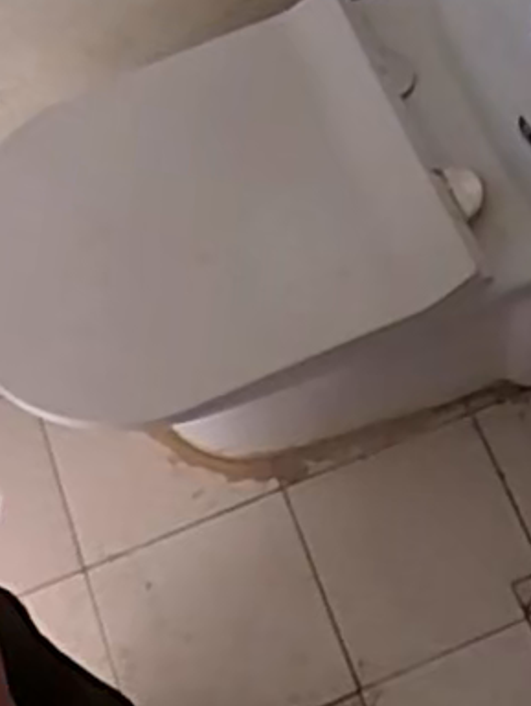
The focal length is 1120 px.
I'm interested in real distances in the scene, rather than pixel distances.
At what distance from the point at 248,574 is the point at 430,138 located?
559 millimetres

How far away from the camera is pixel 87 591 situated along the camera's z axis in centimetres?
134.7

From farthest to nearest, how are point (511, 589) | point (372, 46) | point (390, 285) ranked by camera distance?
point (511, 589) → point (372, 46) → point (390, 285)

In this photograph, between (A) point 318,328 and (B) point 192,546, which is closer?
(A) point 318,328

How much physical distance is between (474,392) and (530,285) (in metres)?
0.387

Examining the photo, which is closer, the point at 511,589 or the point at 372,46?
the point at 372,46

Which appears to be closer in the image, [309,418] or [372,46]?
[372,46]

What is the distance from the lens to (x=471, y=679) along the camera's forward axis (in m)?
1.265

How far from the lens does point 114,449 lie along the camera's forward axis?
1.410 metres

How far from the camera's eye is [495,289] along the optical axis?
1.003m

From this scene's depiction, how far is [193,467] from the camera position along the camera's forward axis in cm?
140.2

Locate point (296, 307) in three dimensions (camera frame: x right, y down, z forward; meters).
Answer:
(0.028, -0.040, 0.995)

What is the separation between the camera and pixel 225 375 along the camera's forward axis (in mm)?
988

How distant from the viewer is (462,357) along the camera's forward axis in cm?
120.4

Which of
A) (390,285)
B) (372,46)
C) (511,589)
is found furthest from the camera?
(511,589)

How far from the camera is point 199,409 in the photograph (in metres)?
1.002

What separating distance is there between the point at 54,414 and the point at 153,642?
1.428ft

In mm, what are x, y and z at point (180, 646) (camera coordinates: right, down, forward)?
(-95, 334, 1333)

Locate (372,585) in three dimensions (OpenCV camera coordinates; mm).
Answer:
(125, 269, 1323)

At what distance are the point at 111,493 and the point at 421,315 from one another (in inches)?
22.18

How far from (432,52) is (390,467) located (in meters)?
0.551

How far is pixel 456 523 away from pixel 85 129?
0.647 metres

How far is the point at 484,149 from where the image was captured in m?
1.033
